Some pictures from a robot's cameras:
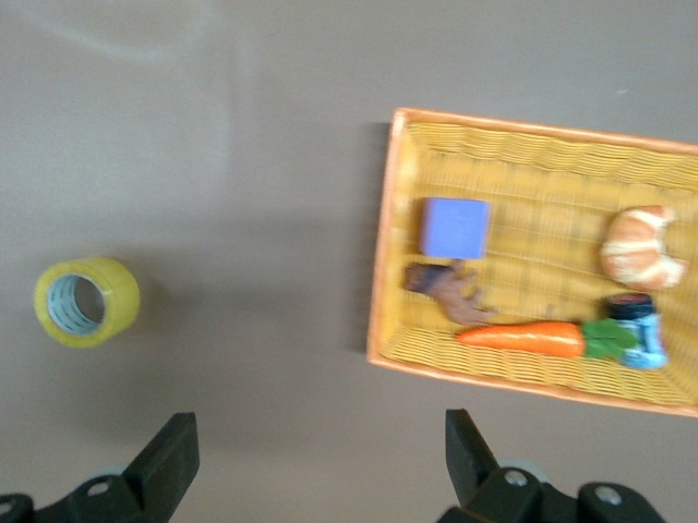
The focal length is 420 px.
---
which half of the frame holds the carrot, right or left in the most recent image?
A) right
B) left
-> A) right
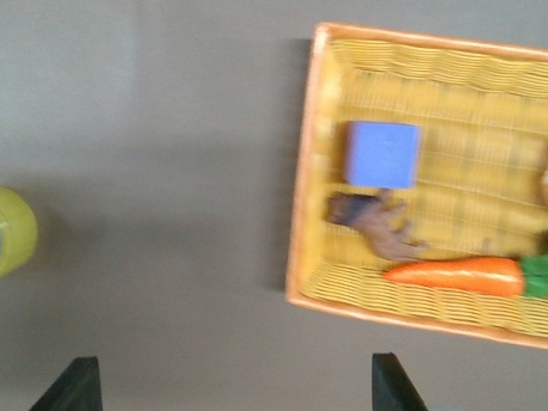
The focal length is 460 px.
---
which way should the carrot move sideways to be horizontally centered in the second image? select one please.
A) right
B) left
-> B) left
